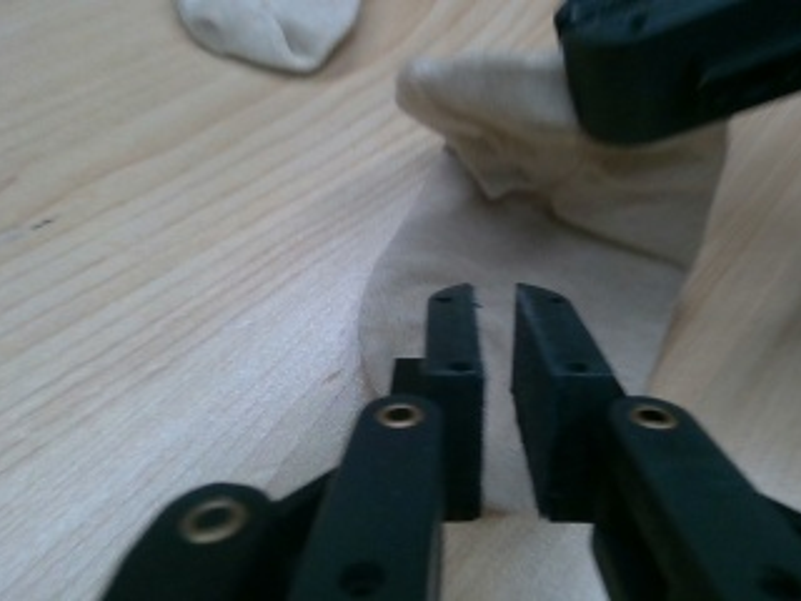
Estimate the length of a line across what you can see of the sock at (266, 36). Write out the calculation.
Real span ≈ 5.7 cm
Edge pixels: (193, 36), (344, 36)
Span in the image = 344 - 193 = 151 px
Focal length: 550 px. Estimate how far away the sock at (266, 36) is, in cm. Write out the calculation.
Depth = focal length × real span / span in the image = 550 × 5.7 / 151 = 20.8 cm
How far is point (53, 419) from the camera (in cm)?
12.7
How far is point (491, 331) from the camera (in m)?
0.145
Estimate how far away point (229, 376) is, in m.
0.138
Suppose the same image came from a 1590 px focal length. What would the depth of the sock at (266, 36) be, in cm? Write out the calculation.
Depth = focal length × real span / span in the image = 1590 × 5.7 / 151 = 60.0 cm
